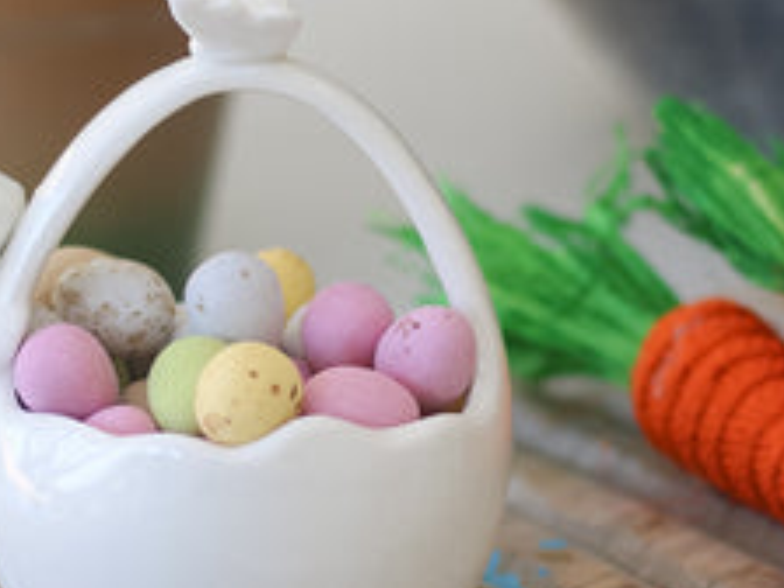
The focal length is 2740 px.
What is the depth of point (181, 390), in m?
0.56
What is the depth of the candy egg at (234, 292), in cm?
57.8
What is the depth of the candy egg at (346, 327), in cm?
58.8
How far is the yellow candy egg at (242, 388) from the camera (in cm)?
55.2
